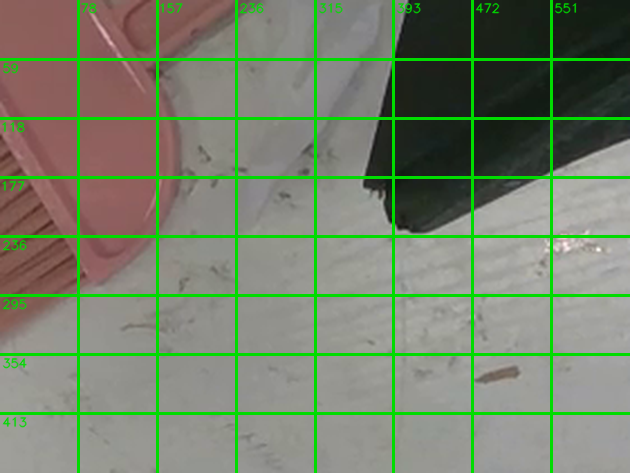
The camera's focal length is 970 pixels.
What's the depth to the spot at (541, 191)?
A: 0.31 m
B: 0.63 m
A
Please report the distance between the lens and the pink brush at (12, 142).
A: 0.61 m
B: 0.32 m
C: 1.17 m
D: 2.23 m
B
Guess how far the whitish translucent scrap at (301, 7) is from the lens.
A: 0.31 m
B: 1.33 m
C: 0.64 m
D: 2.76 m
A
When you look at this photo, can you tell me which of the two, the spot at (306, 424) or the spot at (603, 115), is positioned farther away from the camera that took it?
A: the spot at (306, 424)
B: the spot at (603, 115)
A
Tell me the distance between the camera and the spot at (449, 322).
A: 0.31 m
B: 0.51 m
A
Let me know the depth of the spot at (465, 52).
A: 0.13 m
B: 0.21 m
A
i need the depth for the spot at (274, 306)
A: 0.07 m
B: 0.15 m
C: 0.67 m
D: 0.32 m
D
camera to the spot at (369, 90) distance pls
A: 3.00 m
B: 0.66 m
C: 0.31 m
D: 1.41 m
C
